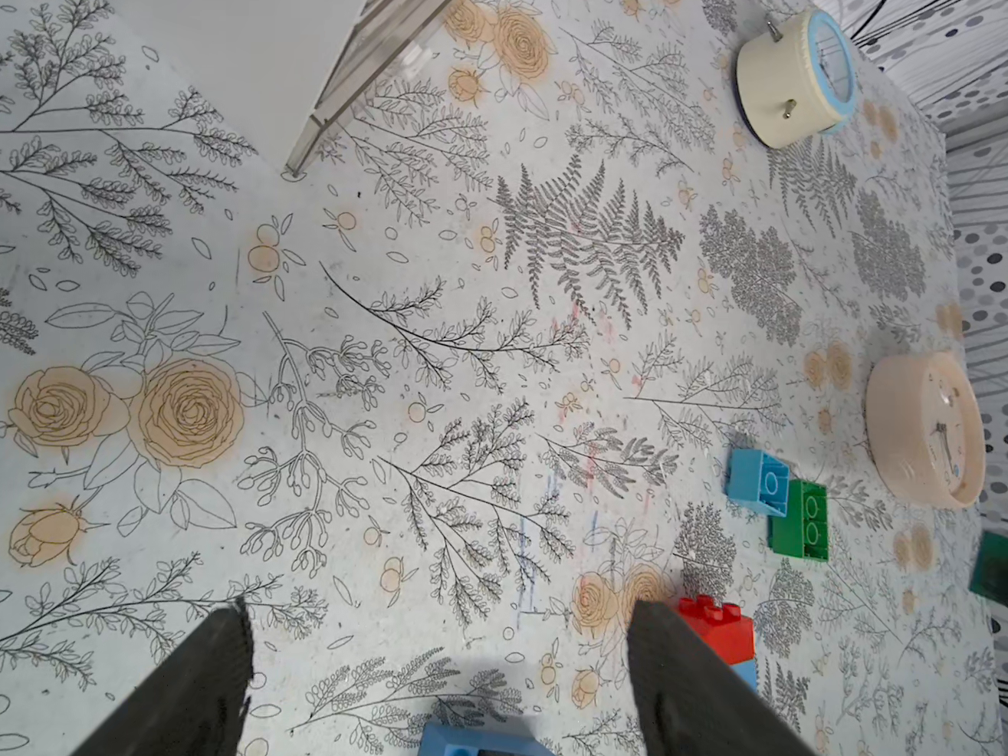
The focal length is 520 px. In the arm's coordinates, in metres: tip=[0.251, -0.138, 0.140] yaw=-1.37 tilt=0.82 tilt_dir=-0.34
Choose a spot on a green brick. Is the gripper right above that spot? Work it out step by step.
Green brick: at (798, 533)
Where the gripper would land: (275, 531)
Error right in the picture ≈ 0.335 m
Error up in the picture ≈ -0.021 m
Picture right, in the arm's axes = (cos(yaw), sin(yaw)) = (cos(-1.37), sin(-1.37)) = (0.199, -0.980)
Picture up, in the arm's axes = (-sin(yaw), cos(yaw)) = (0.980, 0.199)
Move = error right × picture right + error up × picture up = 0.335 × (0.199, -0.980) + (-0.021) × (0.980, 0.199) = (0.046, -0.332) m
Goal = tip + move = (0.251, -0.138) + (0.046, -0.332) = (0.297, -0.470) m
Distance to move = √(0.046² + (-0.332)²) = 0.335 m
Lined up (within 0.02 m)? 0.335 ≥ 0.02, so no
